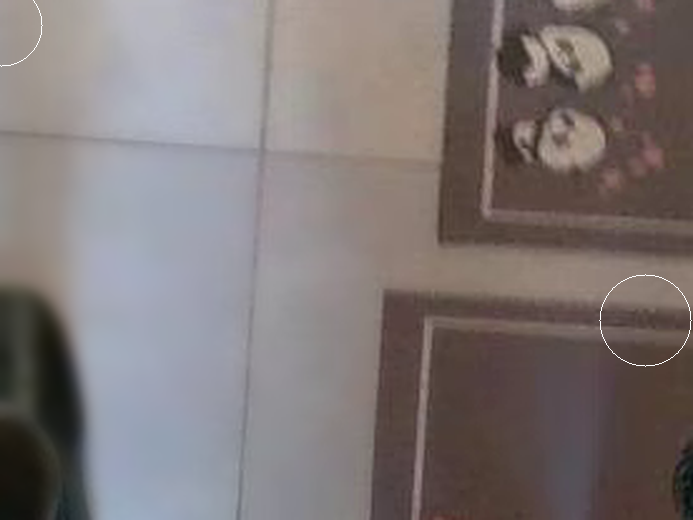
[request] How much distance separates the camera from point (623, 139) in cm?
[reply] 65.1 cm
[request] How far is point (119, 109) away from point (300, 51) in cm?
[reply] 11.9 cm
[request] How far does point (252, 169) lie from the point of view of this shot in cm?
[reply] 64.3 cm
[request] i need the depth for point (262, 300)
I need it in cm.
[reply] 64.4 cm
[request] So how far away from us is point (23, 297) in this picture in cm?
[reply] 60.1 cm
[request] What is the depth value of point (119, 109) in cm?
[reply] 63.2 cm
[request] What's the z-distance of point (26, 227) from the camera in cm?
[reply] 62.3 cm
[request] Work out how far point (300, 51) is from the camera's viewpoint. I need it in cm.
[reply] 64.9 cm
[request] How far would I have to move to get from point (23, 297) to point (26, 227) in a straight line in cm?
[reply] 4.8 cm
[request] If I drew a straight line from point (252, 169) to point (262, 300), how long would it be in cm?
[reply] 8.3 cm
